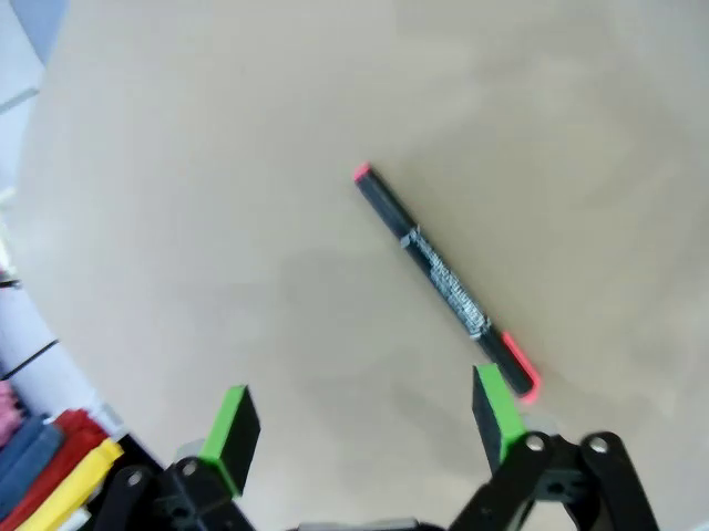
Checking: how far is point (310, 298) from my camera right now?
approximately 21.0 cm
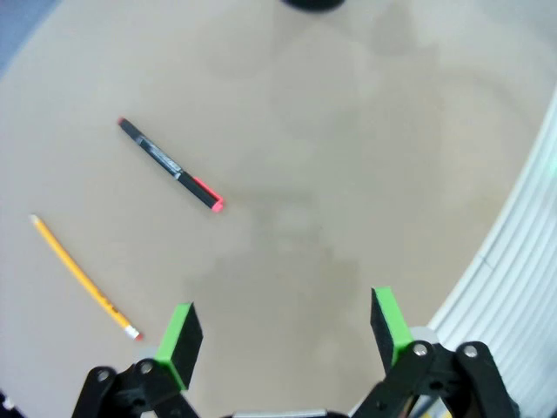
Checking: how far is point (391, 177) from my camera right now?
approximately 28.6 cm
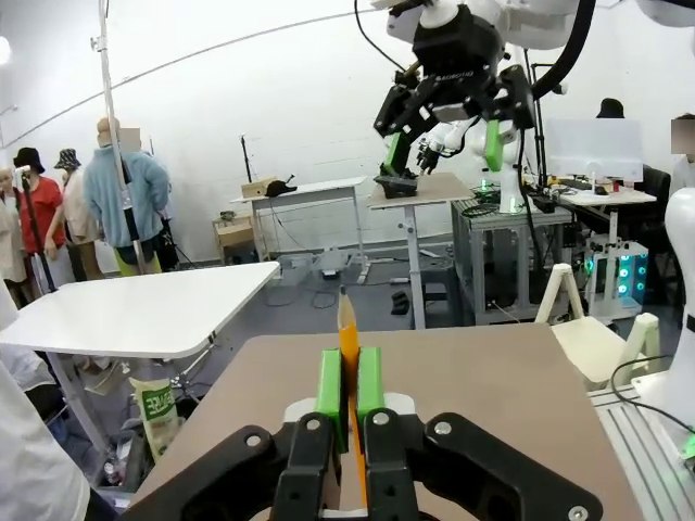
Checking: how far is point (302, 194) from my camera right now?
approximately 329.4 cm
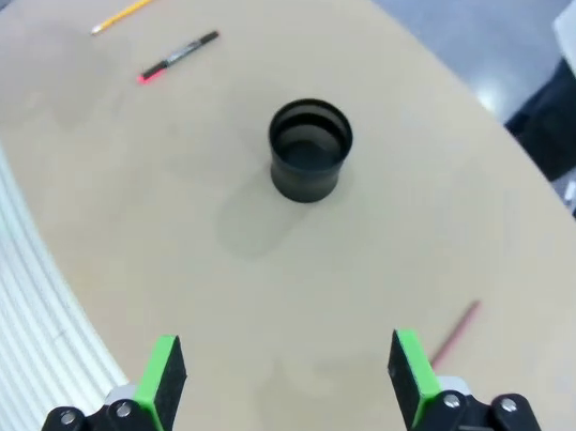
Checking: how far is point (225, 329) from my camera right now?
approximately 41.9 cm
